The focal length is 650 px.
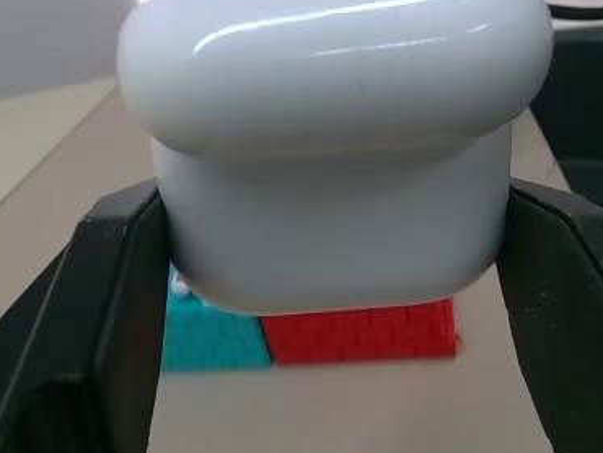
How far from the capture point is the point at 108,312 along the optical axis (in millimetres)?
66

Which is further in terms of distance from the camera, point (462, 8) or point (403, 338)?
point (403, 338)

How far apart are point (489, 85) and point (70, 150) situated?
527 millimetres

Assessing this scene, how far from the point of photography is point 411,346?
0.248 m

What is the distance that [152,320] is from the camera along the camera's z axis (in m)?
0.085

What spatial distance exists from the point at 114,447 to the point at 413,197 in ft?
0.156

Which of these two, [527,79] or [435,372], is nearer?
[527,79]

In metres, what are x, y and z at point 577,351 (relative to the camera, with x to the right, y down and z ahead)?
(0.031, 0.014, 0.075)

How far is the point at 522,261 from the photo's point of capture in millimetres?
89

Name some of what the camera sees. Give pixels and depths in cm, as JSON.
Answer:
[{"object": "case", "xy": [336, 181], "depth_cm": 8.6}]

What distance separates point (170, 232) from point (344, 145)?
3.1 centimetres

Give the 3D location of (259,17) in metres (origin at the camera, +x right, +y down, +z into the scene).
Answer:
(-0.005, -0.024, 0.071)

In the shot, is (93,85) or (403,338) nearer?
(403,338)

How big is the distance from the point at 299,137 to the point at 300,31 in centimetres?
1.2

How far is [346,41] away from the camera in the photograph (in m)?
0.070

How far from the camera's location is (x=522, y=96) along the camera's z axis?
0.245 ft

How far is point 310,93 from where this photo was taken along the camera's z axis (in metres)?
0.071

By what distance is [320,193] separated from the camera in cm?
8.6
